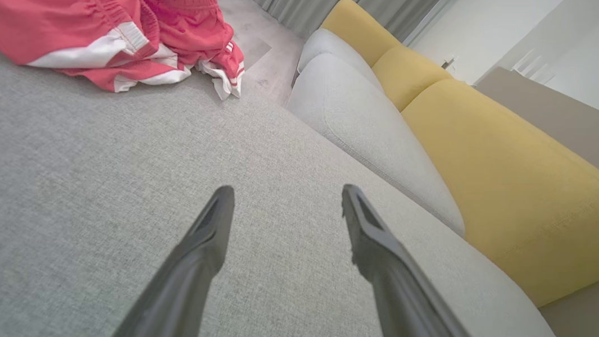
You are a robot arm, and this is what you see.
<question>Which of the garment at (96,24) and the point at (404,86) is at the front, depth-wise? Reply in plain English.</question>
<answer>That would be the garment at (96,24).</answer>
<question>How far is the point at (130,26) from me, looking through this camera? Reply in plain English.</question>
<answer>Roughly 215 millimetres from the viewpoint.</answer>
